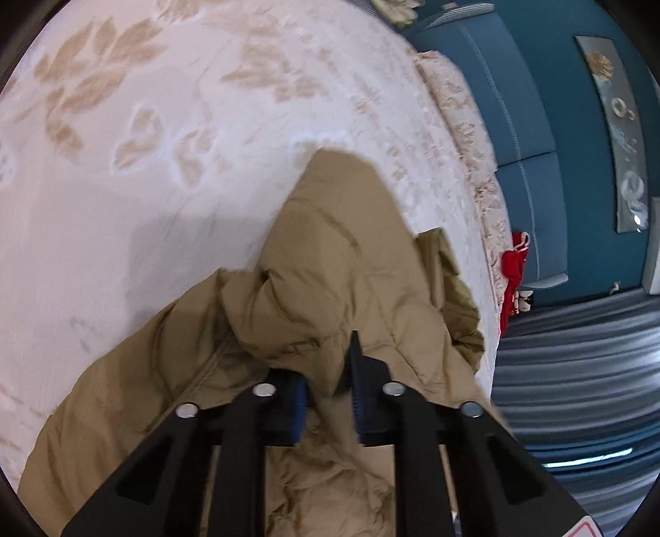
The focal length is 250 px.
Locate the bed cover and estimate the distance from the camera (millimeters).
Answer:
[165, 165], 114 millimeters

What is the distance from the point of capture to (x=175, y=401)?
9.5 cm

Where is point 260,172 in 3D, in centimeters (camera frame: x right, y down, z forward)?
(-5.1, -7.5, 16.8)

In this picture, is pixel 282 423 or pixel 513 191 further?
pixel 513 191

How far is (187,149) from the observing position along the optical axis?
12.5cm

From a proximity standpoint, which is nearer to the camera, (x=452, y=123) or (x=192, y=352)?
(x=192, y=352)

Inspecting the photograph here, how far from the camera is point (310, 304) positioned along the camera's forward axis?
10.5 centimetres

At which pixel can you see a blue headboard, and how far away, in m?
(516, 103), 0.880 m

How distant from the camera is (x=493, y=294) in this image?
1.199 meters

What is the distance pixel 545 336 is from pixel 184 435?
88.45 inches

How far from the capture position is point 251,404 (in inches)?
2.64

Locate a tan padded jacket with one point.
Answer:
(330, 256)

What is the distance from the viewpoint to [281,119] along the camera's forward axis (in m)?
0.186

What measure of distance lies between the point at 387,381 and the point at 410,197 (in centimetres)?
35.2

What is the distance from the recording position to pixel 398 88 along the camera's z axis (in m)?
0.460

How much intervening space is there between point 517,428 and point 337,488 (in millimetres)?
1716

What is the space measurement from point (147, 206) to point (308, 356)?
0.113 m

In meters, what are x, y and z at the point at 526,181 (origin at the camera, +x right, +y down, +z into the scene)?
(1.163, -0.575, 1.120)

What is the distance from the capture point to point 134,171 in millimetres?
99

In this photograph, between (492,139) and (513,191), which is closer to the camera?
(492,139)
